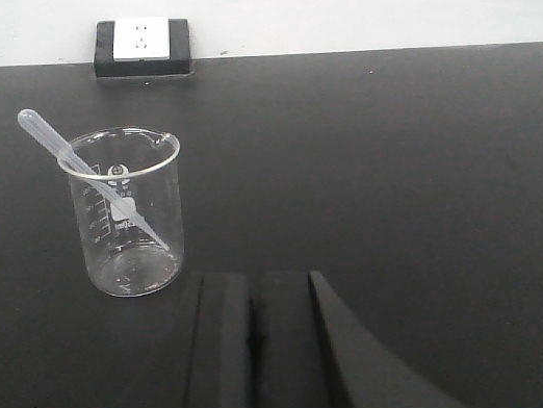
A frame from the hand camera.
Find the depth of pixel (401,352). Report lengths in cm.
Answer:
approx. 31.5 centimetres
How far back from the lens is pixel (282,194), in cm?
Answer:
approx. 47.4 centimetres
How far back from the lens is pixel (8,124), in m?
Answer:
approx. 0.622 metres
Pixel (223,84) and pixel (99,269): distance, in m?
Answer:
approx. 0.458 metres
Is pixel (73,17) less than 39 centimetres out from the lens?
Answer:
no
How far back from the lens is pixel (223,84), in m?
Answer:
approx. 0.748 metres
